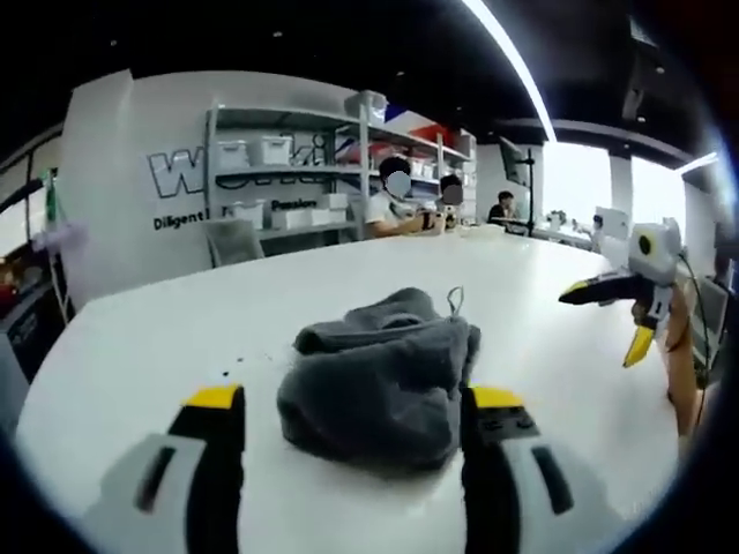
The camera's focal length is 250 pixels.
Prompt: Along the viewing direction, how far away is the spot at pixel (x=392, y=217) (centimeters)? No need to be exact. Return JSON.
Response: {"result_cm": 149}

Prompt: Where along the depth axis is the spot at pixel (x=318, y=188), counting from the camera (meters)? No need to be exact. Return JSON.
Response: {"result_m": 2.74}

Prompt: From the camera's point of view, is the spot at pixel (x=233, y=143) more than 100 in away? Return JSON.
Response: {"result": false}

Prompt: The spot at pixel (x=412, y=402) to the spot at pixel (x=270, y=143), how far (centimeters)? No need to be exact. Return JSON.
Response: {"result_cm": 199}

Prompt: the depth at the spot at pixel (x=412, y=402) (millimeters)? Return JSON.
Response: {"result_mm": 146}

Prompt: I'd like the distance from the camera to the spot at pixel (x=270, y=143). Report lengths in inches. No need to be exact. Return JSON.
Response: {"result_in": 63}

